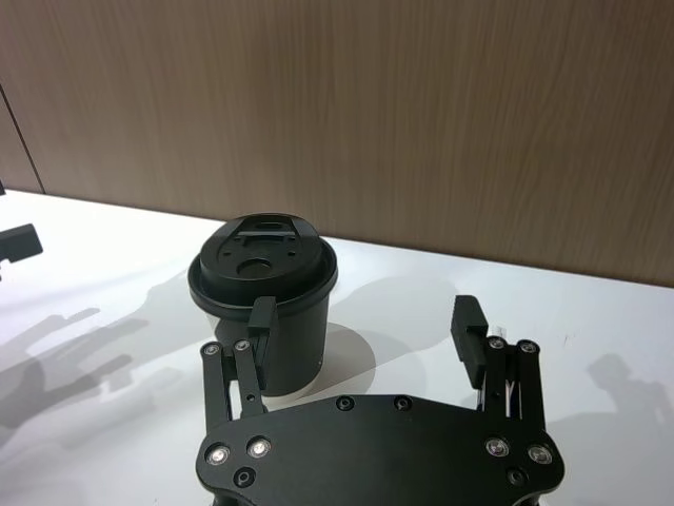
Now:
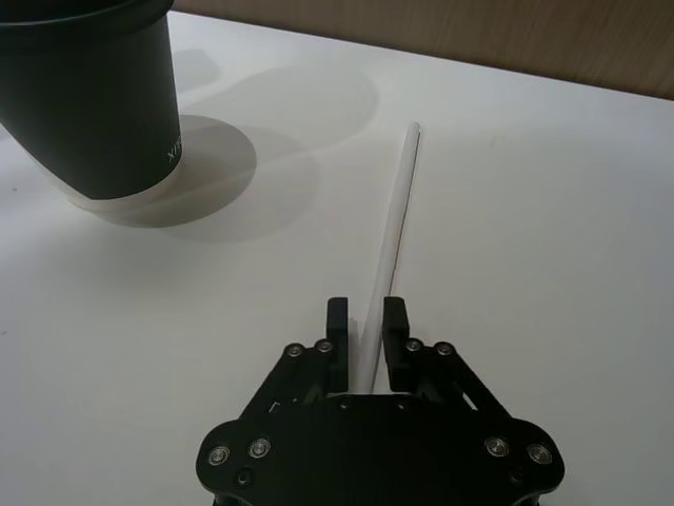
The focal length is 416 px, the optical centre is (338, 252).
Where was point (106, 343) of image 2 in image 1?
out of view
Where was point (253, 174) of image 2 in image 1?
[373, 373]
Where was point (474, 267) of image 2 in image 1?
[567, 461]
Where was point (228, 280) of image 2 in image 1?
hidden
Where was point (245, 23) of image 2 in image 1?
[352, 240]
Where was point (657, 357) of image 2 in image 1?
out of view
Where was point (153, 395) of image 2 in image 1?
out of view
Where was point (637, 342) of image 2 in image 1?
out of view
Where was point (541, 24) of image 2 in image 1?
[591, 239]
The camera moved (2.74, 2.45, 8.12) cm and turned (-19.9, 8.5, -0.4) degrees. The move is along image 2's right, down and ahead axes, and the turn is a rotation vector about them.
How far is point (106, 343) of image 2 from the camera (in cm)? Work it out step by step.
In image 1: out of view, so can't triangulate
Depth by eye ≈ 16.7 cm
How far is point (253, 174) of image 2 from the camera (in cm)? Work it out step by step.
In image 1: (373, 373)
Lens distortion: small
With the camera's turn undone = (373, 373) rotated by (19.9, -8.5, 0.4) degrees = (310, 225)
Disparity in x = 310 − 253 = 57 px
Pixels from centre = 310 − 338 = -28 px
Depth = (focal length × move right − pixels from centre × move ahead) / disparity = (416 × 2.74 − (-28) × 8.12) / 57 = (1139.84 − (-227.36)) / 57 = 1367.2 / 57 = 24.0 cm
